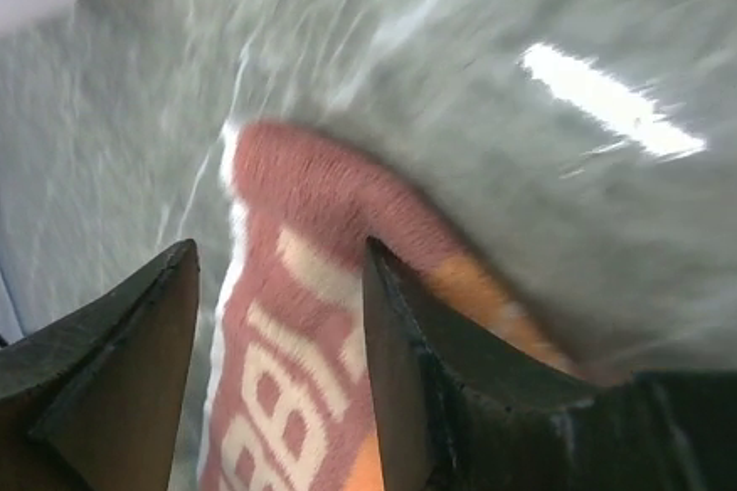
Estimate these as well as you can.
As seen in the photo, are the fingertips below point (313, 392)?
no
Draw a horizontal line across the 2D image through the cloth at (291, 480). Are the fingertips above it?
yes
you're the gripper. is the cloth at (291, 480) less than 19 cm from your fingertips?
yes
